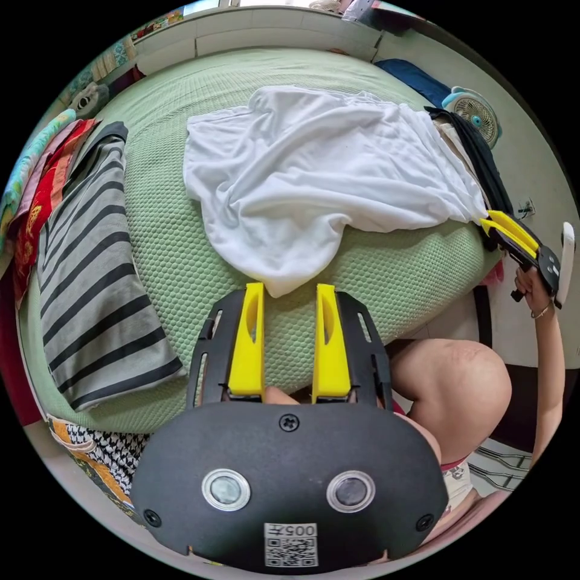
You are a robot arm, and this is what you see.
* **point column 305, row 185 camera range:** 199 mm
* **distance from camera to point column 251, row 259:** 182 mm
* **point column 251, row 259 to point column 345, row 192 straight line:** 153 mm
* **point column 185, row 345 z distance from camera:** 176 mm
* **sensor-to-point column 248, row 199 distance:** 187 mm
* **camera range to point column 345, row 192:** 199 mm
